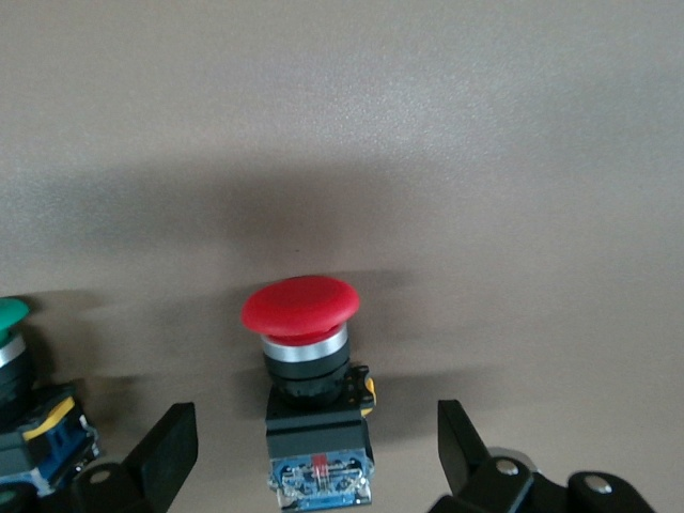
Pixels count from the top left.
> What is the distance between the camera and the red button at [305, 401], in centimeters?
13
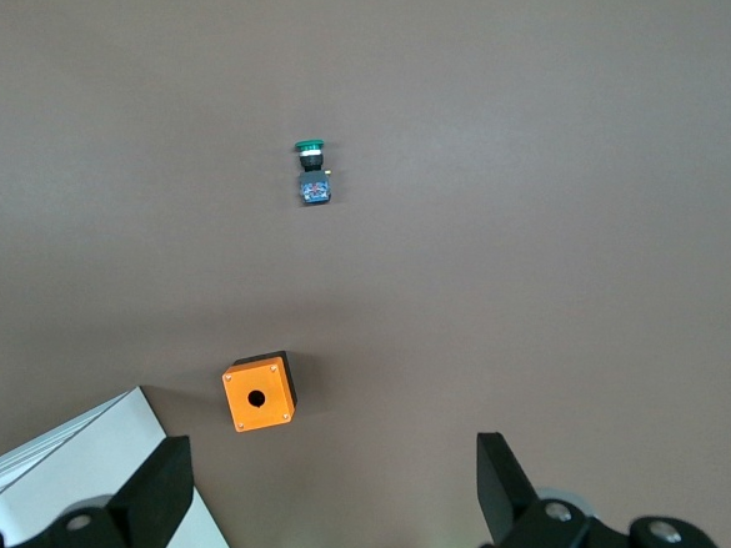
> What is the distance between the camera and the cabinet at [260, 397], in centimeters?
61
